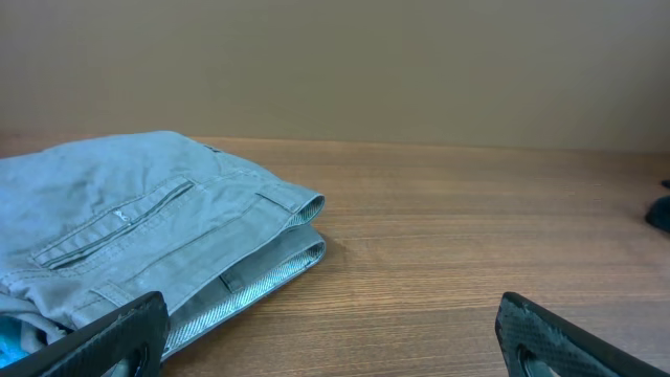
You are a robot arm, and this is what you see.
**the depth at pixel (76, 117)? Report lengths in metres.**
Looks like 0.553 m.

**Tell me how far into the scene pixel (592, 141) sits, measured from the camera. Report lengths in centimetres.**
Around 70.4 cm.

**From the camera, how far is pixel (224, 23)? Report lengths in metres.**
0.501 m.

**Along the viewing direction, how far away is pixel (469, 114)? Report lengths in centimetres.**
The depth is 63.5 cm.

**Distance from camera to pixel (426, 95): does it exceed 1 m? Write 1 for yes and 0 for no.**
0

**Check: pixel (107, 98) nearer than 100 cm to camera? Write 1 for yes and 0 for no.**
1

